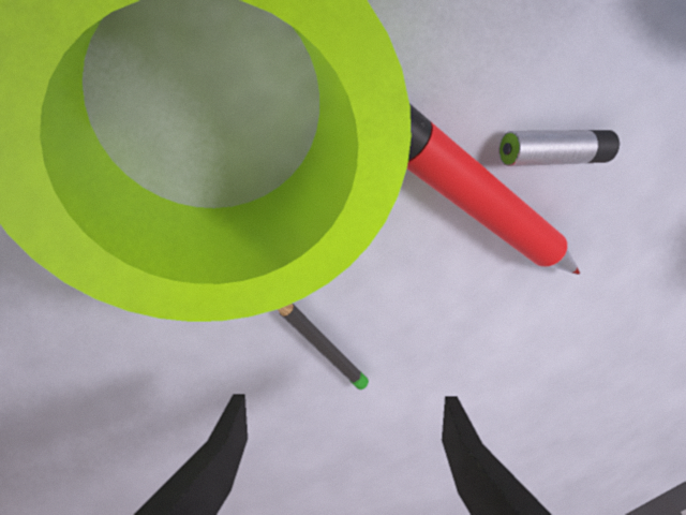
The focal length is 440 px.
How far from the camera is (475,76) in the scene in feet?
0.556

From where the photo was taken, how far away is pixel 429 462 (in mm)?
336

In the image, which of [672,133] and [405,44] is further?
[672,133]

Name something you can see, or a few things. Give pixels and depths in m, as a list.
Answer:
- marker (483, 195): 0.179 m
- pencil (324, 346): 0.221 m
- battery (558, 147): 0.182 m

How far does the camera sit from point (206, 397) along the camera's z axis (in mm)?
231

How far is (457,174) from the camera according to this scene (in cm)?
17.0

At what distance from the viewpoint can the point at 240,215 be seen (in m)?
0.167

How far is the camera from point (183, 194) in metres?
0.166

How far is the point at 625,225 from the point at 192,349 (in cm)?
23.4

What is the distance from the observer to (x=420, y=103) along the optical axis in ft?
0.557

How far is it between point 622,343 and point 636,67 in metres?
0.201

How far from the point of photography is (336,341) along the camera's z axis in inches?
9.17

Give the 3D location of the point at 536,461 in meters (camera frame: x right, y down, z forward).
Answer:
(0.168, 0.178, 0.387)

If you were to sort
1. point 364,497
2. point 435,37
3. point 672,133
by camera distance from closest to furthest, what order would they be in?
point 435,37
point 672,133
point 364,497

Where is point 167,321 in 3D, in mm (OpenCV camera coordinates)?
(-78, 28, 197)

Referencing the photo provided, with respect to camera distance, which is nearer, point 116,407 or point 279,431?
point 116,407

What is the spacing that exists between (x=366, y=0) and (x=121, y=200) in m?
0.095
